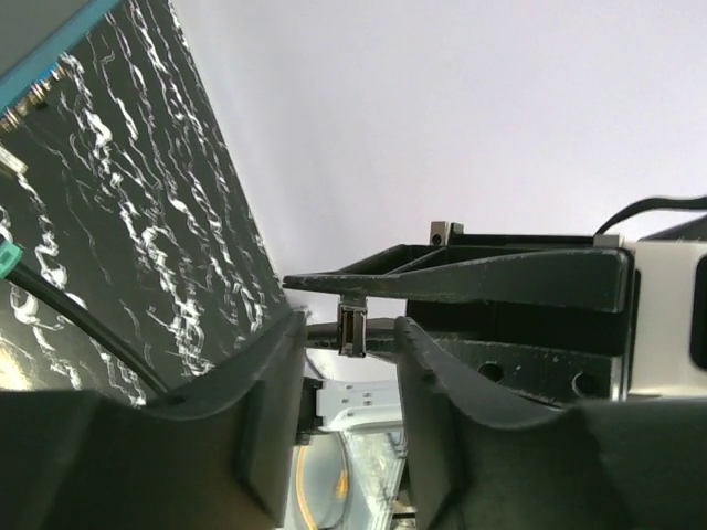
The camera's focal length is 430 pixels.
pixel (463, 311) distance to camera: 19.8 centimeters
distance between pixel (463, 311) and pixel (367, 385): 38.8 centimeters
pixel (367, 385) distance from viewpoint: 56.1 centimeters
